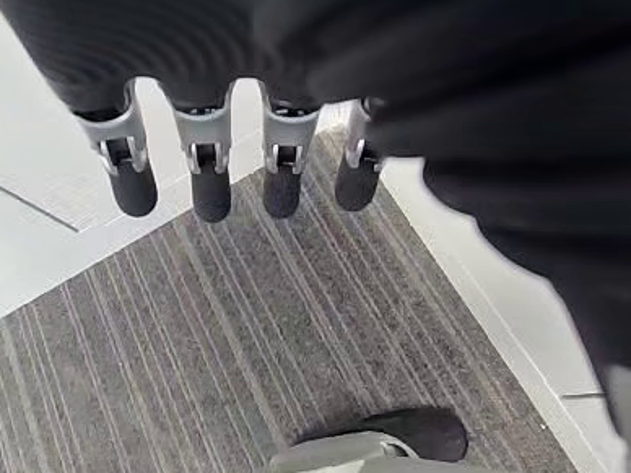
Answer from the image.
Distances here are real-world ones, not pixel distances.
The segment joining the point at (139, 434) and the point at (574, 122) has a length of 644 millimeters.
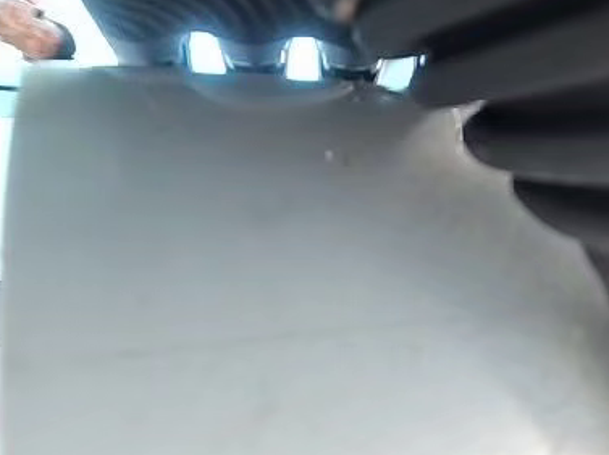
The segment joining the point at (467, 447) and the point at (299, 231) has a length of 45 millimeters.
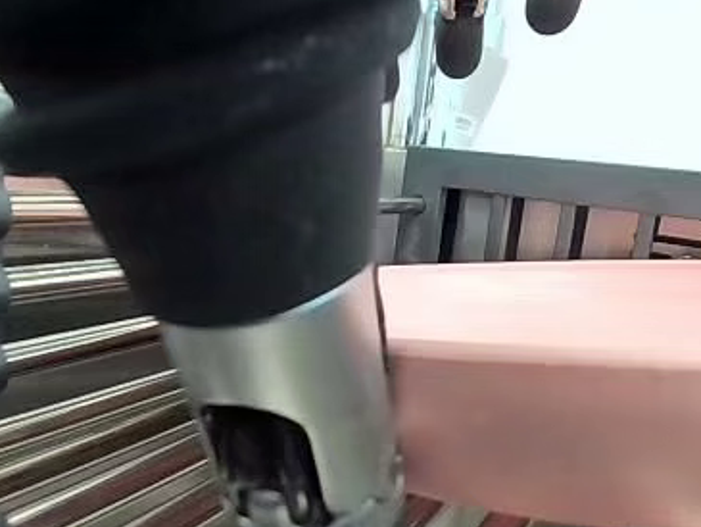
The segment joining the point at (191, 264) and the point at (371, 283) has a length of 20 millimeters.
